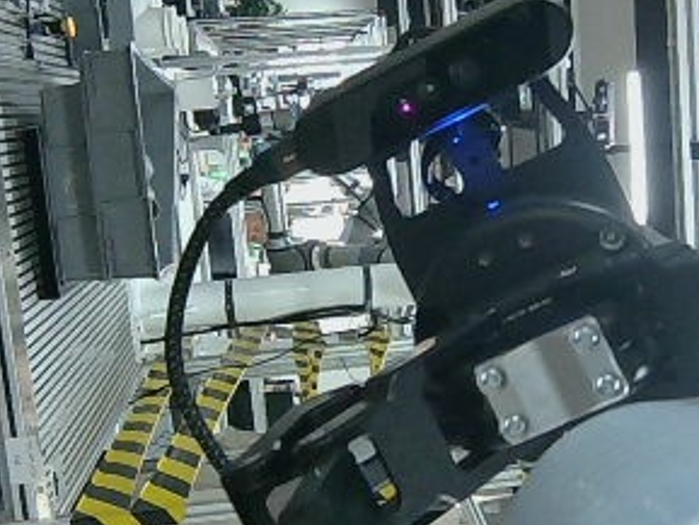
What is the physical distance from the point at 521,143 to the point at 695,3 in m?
1.010

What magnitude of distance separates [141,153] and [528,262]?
1765 mm

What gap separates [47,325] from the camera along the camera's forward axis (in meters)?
2.041

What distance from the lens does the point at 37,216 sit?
2.005 meters

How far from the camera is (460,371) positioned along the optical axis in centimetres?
26.6

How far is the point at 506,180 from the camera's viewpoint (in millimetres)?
312

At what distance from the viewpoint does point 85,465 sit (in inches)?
87.04

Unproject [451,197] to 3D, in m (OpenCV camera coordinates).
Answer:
(0.028, -0.018, 0.312)

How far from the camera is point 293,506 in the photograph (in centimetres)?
24.4

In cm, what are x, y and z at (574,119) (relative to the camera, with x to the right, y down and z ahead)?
(6.4, -4.1, 31.7)

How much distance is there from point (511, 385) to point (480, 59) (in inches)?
4.19

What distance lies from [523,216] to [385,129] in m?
0.054

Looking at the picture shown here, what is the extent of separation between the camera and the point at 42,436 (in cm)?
191.9

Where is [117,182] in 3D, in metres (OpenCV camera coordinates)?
(-0.402, -0.139, 1.994)

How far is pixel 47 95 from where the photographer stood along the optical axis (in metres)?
1.965

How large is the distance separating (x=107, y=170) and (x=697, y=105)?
1096 mm

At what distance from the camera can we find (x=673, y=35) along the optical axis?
124.8 cm
